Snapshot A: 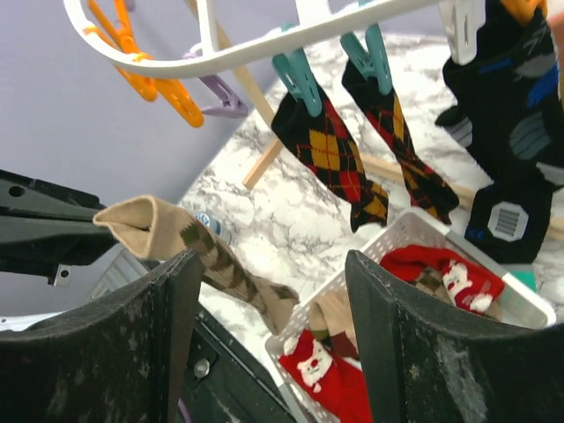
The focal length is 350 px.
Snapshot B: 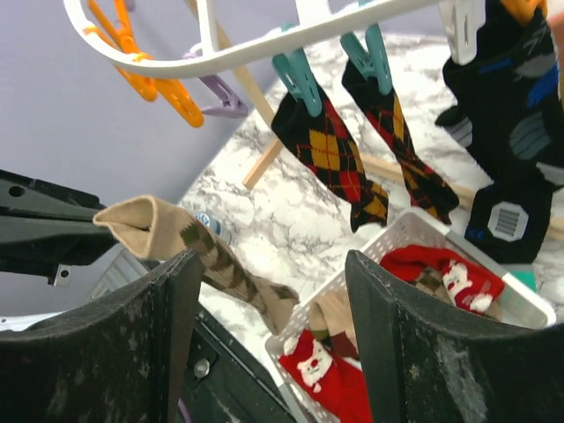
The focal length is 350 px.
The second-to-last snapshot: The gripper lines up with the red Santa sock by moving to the right.
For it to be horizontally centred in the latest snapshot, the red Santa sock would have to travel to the left.
